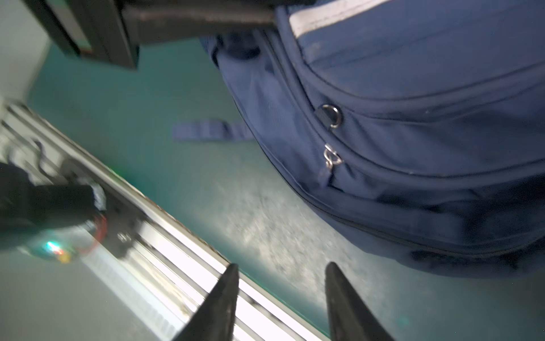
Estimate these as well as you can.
Is the grey reflective strip near column 315, row 18 farther than 280mm from the gripper's fingertips by straight-line distance? Return JSON.
Answer:
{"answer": false}
The bag near column 390, row 97 is fixed in place. Closer to the camera or farther from it: which way does the metal zip-pull near column 333, row 160 have to go to reach it? Return JSON.
Answer:
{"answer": "closer"}
Should the bag near column 390, row 97 go left or right if it is to be horizontally centred in this photo? Return JSON.
Answer:
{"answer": "left"}
From the wrist camera's view, toward which side should the metal zip-pull near column 333, row 160 be moved to get in line with the gripper? Return JSON.
Answer:
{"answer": "left"}
Is the bag near column 390, row 97 located up or down from the metal zip-pull near column 333, row 160, as seen in the picture? Return JSON.
Answer:
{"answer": "up"}
